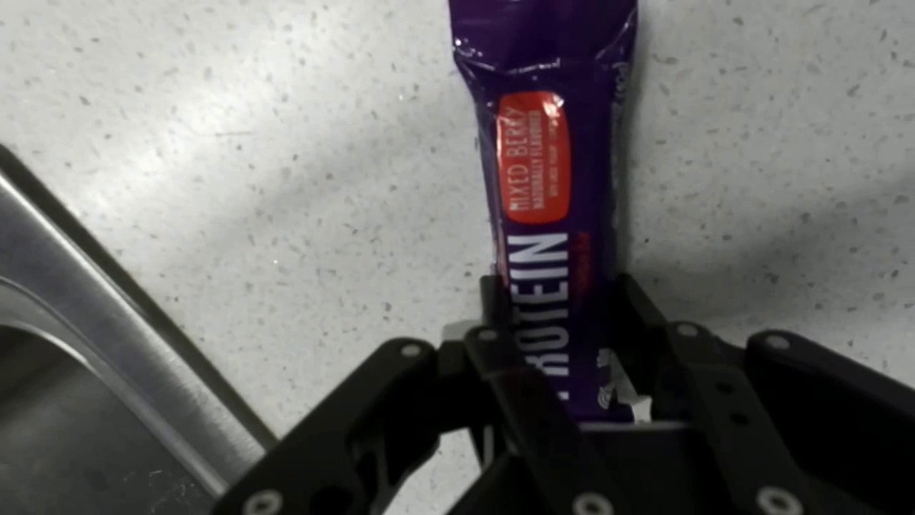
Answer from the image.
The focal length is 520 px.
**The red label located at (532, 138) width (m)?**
0.018 m

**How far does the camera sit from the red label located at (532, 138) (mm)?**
134 mm

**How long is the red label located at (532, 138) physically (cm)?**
3.4 cm

